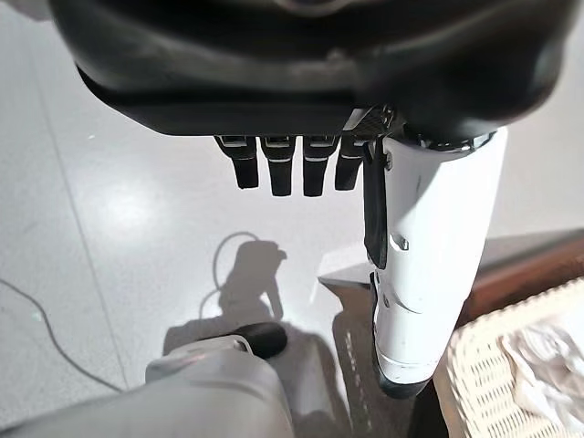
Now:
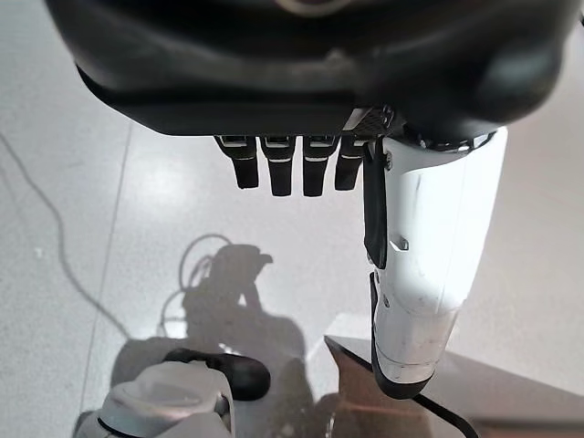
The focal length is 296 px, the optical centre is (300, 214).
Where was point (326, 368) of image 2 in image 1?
[328, 303]
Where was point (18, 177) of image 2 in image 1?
out of view
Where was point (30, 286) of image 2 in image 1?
[45, 347]
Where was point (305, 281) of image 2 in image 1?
[282, 242]
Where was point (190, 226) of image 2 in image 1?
[161, 238]
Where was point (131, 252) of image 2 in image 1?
[120, 281]
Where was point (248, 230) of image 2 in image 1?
[214, 219]
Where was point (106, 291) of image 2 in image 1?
[114, 323]
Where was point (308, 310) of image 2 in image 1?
[295, 264]
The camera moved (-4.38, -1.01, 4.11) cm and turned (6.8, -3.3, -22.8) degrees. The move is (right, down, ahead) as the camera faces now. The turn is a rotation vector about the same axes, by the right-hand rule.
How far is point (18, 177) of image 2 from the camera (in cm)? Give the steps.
Same point in image 1: out of view, so can't triangulate
Depth by eye ≈ 52.2 cm
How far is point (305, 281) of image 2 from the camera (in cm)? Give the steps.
Same point in image 1: (282, 242)
Lens distortion: small
Corrected for the turn = (282, 242) rotated by (-6.8, 3.3, 22.8) degrees = (282, 271)
Parallax in x = 282 − 305 = -23 px
Pixels from centre = 282 − 300 = -18 px
Depth = (focal length × move right − pixels from centre × move ahead) ÷ parallax = (296 × (-4.38) − (-18) × 4.11) ÷ (-23) = (-1296.48 − (-73.98)) ÷ (-23) = -1222.5 ÷ (-23) = 53.2 cm
